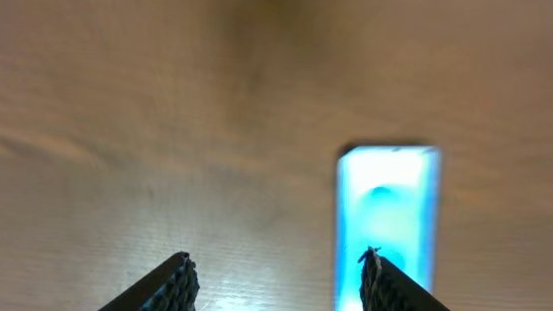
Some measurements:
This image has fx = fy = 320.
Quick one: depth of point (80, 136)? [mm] 205
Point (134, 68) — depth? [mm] 204
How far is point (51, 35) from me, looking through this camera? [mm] 196
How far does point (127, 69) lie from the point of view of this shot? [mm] 204
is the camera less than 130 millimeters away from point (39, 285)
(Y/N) N
